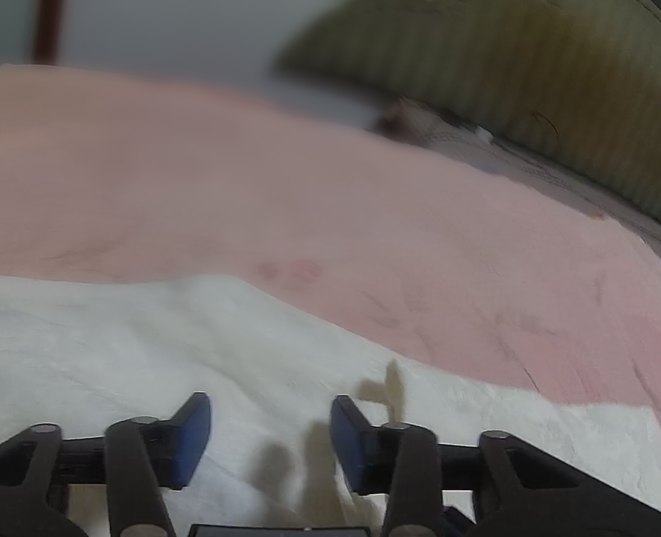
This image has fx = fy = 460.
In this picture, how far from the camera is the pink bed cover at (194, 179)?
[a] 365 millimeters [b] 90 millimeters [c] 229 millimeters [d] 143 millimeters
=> a
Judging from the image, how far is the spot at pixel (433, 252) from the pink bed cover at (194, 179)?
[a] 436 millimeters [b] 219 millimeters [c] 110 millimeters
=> b
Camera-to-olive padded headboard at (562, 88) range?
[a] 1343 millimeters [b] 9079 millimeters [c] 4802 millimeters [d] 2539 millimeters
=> a
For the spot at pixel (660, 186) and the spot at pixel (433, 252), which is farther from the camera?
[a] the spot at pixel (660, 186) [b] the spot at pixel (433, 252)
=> a
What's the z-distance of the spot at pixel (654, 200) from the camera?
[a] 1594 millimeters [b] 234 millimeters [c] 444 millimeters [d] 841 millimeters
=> a
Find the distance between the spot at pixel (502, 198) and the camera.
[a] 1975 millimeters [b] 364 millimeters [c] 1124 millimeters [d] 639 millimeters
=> d
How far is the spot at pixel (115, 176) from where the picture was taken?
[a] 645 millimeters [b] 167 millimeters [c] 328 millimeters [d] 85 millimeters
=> c
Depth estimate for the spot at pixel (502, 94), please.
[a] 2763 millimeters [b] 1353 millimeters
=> b
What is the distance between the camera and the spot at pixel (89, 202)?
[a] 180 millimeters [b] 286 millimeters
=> b
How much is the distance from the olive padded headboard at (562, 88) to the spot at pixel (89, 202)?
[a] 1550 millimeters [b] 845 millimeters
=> a
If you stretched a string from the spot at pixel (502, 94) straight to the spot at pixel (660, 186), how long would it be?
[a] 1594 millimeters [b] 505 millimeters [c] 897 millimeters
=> c
